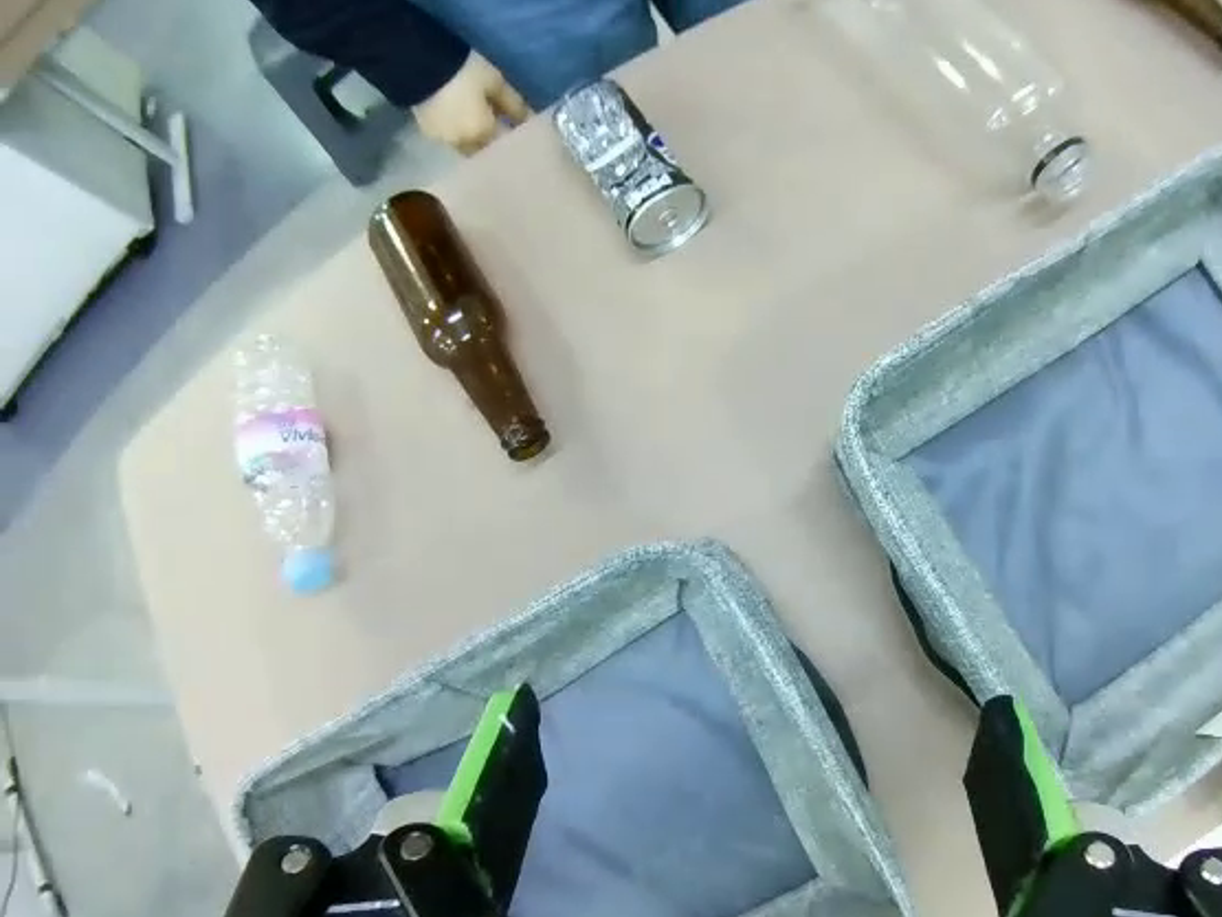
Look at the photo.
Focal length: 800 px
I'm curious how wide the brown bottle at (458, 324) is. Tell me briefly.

Just about 2.0 inches.

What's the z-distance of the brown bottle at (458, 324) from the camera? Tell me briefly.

Maybe 16.8 inches.

